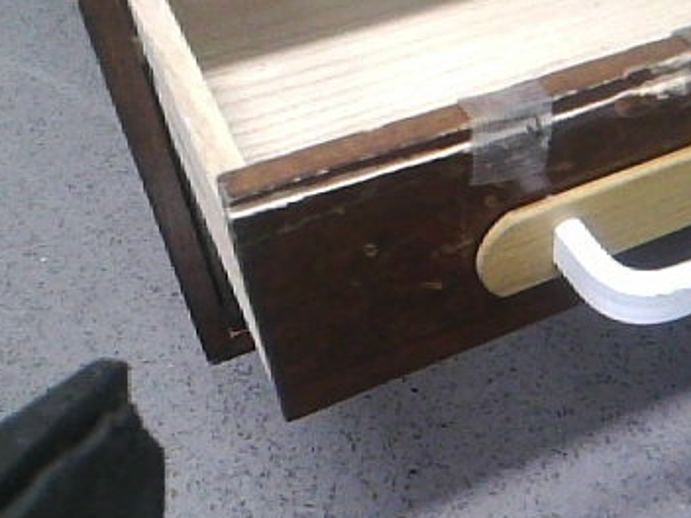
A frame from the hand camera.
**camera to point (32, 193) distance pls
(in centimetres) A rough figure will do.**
About 51 centimetres

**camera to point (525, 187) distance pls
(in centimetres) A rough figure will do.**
About 22 centimetres

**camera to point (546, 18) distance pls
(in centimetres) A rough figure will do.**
About 35 centimetres

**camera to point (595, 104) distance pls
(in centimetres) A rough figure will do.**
About 21 centimetres

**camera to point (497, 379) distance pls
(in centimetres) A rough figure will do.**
About 39 centimetres

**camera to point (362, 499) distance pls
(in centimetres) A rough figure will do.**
About 36 centimetres

